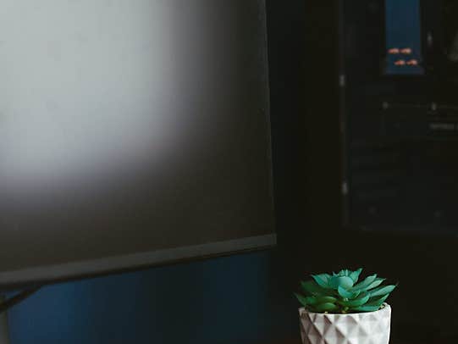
Need the green succulent plant's length. In m, please.
0.09 meters
Looking at this photo, what's the depth of the green succulent plant in m?
1.57 meters
